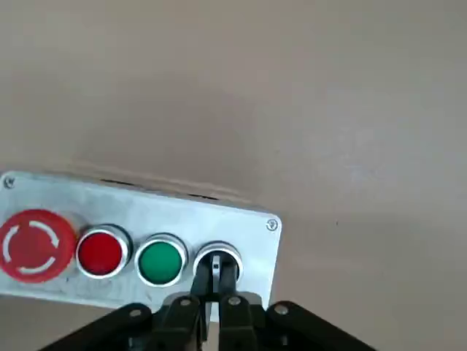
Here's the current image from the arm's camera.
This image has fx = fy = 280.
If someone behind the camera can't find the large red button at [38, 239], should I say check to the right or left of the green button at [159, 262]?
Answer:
left
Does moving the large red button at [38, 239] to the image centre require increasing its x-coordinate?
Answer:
yes
